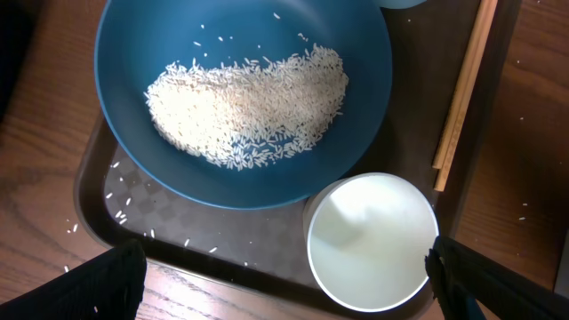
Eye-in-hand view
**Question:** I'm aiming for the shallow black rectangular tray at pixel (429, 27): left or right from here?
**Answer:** Right, judging by the image.

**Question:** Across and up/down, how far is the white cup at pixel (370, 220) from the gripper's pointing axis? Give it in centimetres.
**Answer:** Go 7.2 cm to the right and 7.5 cm down.

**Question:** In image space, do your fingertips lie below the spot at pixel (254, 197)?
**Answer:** Yes.

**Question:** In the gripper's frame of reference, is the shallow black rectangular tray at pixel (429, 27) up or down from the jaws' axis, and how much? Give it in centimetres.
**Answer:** The gripper should go 7.2 cm up.

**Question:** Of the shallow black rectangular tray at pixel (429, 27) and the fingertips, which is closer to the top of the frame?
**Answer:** The shallow black rectangular tray at pixel (429, 27) is closer to the top edge than the fingertips.

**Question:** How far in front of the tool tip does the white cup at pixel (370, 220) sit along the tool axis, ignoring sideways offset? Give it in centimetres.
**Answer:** 12.4 cm ahead.

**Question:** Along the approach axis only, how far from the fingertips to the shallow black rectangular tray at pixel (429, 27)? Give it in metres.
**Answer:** 0.215 m forward.

